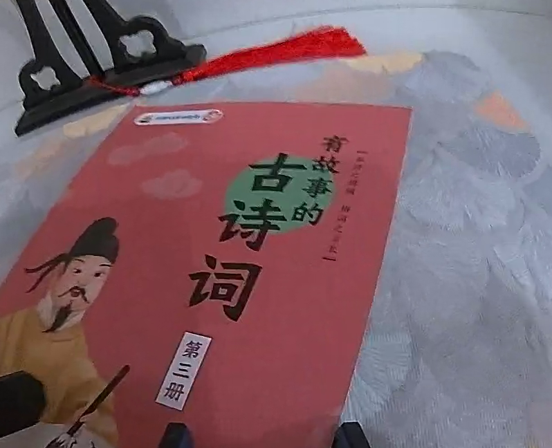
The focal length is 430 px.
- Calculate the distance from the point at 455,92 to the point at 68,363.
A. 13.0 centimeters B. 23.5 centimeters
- B. 23.5 centimeters
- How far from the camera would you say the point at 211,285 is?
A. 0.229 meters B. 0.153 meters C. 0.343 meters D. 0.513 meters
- B. 0.153 meters
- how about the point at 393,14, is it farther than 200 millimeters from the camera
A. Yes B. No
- A. Yes
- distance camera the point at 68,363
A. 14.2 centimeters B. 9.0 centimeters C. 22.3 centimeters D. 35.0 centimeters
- A. 14.2 centimeters
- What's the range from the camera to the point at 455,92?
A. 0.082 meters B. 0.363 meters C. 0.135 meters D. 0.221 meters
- D. 0.221 meters
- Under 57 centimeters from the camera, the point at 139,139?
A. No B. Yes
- B. Yes
